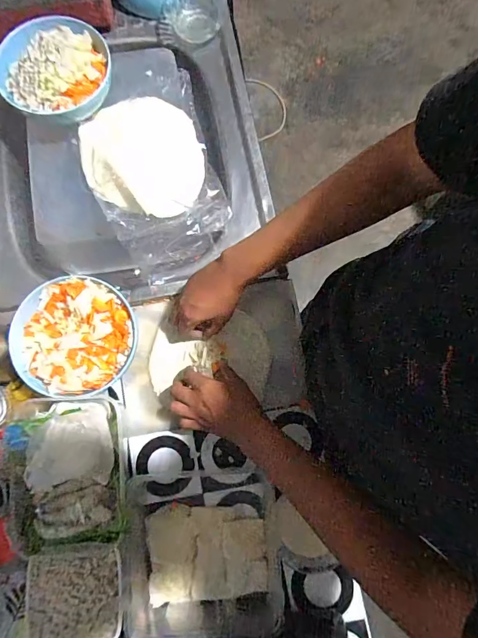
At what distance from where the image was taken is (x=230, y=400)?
1.667 feet

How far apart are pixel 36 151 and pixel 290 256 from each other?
467 mm

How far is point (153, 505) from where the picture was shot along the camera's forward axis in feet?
1.850

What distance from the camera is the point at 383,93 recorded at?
1835mm

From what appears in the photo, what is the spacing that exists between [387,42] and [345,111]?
32.4 centimetres

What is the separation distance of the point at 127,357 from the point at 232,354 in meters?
0.159

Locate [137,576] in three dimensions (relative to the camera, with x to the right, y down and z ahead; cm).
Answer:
(-14.7, 36.7, 54.3)

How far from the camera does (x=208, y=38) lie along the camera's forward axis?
0.718m

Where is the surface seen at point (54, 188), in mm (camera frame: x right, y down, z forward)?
(-308, -214, 631)

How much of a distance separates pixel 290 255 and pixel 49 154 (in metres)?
0.452

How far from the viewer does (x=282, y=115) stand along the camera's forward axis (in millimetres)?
1701

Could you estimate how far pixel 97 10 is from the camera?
26.96 inches

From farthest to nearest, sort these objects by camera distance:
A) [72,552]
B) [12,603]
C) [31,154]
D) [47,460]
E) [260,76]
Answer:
[260,76] → [31,154] → [12,603] → [72,552] → [47,460]

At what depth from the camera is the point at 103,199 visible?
627mm

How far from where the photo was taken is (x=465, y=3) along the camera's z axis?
5.949 feet

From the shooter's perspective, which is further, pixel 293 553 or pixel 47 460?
pixel 293 553

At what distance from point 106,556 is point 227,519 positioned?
16.9 cm

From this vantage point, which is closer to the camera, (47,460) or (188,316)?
(47,460)

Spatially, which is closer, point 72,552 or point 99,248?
point 72,552

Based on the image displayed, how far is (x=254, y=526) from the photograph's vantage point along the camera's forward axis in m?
0.554

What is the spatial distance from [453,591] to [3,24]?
100.1cm

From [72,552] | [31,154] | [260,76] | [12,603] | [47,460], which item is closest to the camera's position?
[47,460]

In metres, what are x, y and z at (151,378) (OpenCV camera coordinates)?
(-0.139, 0.093, 0.597)
